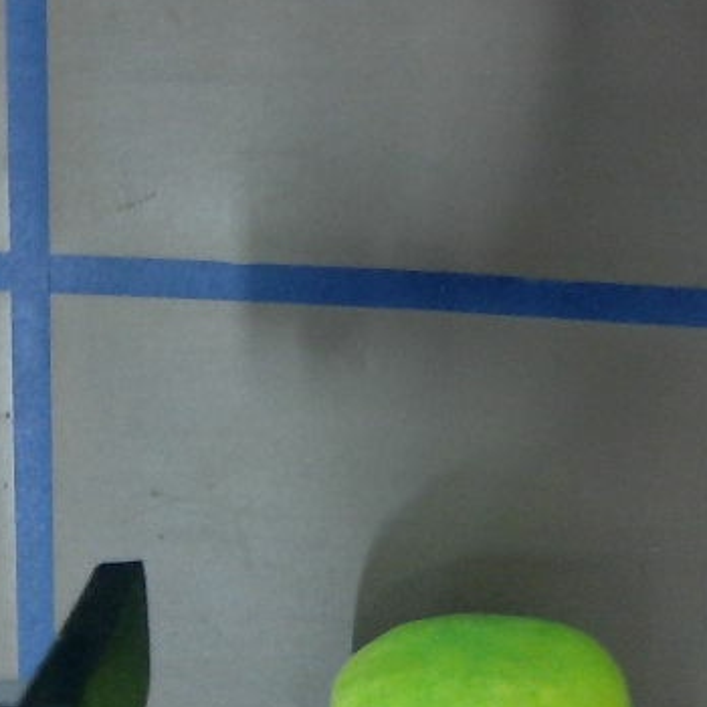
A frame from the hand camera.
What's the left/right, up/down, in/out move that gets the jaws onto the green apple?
right by 1.1 cm, down by 4.1 cm and forward by 4.0 cm

